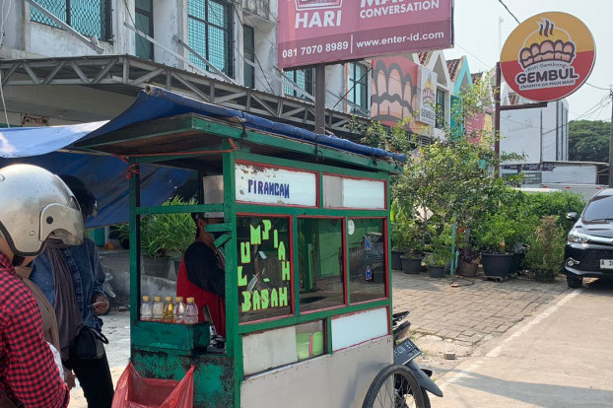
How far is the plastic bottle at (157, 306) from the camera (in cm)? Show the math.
Opposite edges: (158, 295), (157, 320)
True span: about 13.6 cm
Span in the image = sqrt((158 - 157)^2 + (320 - 295)^2) = 25 px
Focal length: about 600 px
Depth = focal length * true span / span in the image = 600 * 13.6 / 25 = 326.4 cm
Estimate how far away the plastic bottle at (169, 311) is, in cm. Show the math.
Opposite edges: (169, 296), (168, 322)
True span: about 13.9 cm
Span in the image = sqrt((169 - 168)^2 + (322 - 296)^2) = 26 px
Depth = focal length * true span / span in the image = 600 * 13.9 / 26 = 320.8 cm
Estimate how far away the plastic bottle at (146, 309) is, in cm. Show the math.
Opposite edges: (145, 295), (146, 320)
True span: about 14.1 cm
Span in the image = sqrt((146 - 145)^2 + (320 - 295)^2) = 25 px
Depth = focal length * true span / span in the image = 600 * 14.1 / 25 = 338.4 cm
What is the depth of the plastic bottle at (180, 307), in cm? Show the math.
Opposite edges: (179, 296), (179, 322)
True span: about 13.9 cm
Span in the image = 322 - 296 = 26 px
Depth = focal length * true span / span in the image = 600 * 13.9 / 26 = 320.8 cm
